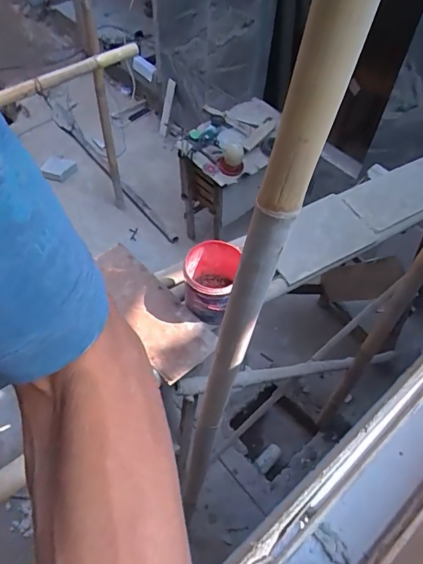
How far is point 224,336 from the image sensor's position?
0.824 metres

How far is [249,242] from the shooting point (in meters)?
0.622

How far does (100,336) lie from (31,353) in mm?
32

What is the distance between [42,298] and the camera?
174 millimetres

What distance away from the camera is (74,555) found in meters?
0.176

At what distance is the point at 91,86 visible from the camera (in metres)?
2.454

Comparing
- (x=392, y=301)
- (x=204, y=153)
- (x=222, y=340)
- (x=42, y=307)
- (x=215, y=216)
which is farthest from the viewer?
(x=215, y=216)

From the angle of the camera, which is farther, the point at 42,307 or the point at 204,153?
the point at 204,153

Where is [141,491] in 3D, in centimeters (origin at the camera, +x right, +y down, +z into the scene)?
(-3.0, 9.1, 18.7)

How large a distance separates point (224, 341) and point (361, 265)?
1586 millimetres

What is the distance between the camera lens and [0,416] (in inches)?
88.49

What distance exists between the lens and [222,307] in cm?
121.7

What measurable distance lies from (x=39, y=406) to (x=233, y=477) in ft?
7.345

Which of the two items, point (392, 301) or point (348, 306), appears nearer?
point (392, 301)

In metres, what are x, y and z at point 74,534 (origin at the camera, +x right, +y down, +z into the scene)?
(-0.057, 0.104, 0.179)

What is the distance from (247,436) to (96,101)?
7.021 feet

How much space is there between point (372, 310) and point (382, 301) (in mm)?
95

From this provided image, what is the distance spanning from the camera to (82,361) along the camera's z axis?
19.3 centimetres

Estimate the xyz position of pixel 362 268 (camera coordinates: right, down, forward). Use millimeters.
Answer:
(779, -70, 2233)

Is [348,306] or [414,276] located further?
[348,306]

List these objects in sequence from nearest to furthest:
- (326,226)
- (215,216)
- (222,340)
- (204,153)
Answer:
(222,340), (326,226), (204,153), (215,216)

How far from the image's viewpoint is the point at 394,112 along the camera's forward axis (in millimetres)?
2344

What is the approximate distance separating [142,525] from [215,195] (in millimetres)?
2487
